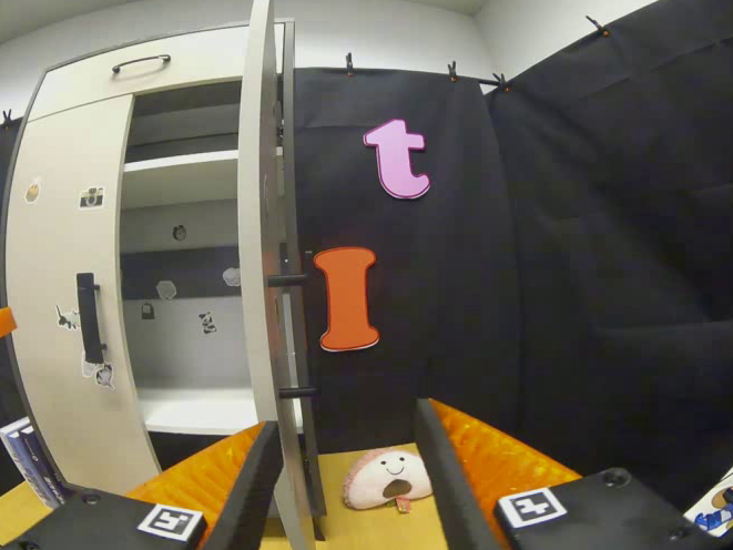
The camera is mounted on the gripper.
Input: Work out how far pixel (x=629, y=285) is from the camera's viewpoint. [cm]
Output: 49.3 cm
Input: quick q: pixel (x=494, y=448) farther from cam than pixel (x=468, y=199)? Return a boolean.
Output: False
Input: Pixel (x=228, y=369) or pixel (x=449, y=349), farther from camera?
Output: Pixel (x=449, y=349)
Input: If I drew a straight line from pixel (x=175, y=130) to pixel (x=468, y=199), how long would it be, in cm?
Output: 56.6 cm
Input: Depth reading at pixel (x=175, y=130), in cm?
Output: 41.0 cm
